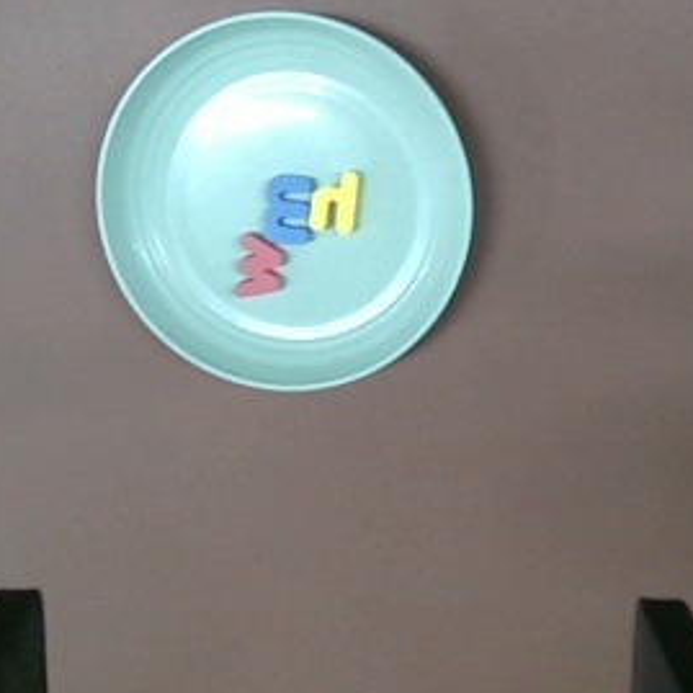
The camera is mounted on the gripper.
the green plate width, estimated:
19.8 cm
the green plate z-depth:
53.6 cm
